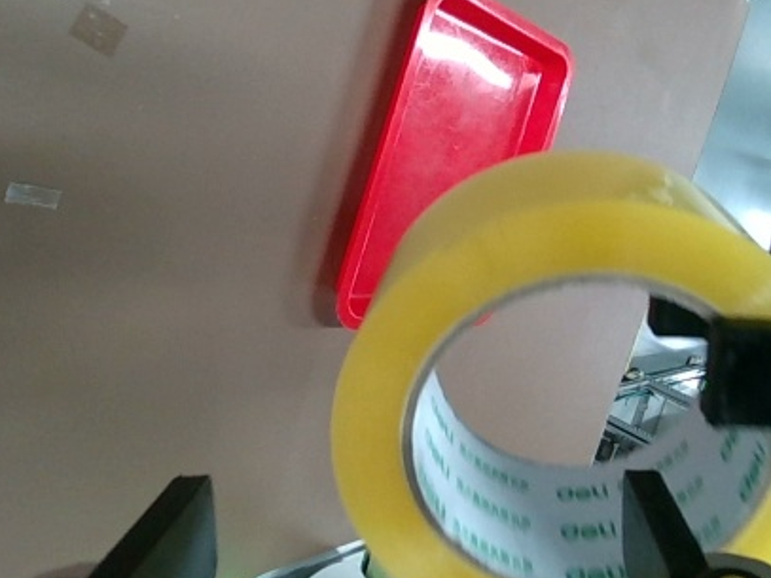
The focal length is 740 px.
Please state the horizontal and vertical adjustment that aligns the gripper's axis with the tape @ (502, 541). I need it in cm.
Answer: 2 cm to the right and 5 cm down
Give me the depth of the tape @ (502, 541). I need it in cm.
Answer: 23 cm
